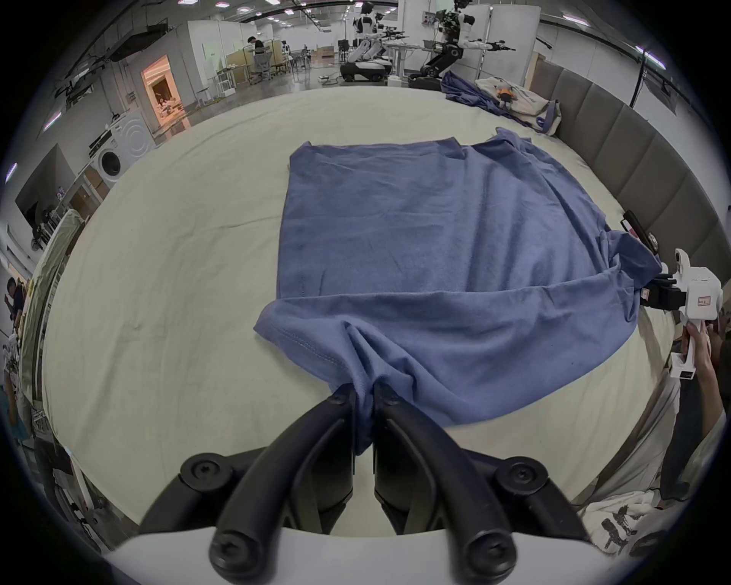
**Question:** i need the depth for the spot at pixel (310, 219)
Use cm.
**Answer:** 21.4 centimeters

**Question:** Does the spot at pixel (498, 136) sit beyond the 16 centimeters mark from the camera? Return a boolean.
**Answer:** True

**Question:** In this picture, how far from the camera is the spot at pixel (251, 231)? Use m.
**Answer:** 0.209 meters

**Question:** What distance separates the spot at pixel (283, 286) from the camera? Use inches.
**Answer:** 7.0 inches

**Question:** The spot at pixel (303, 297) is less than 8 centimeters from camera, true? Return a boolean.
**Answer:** False

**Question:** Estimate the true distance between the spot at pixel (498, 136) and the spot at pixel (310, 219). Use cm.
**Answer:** 37.3 centimeters

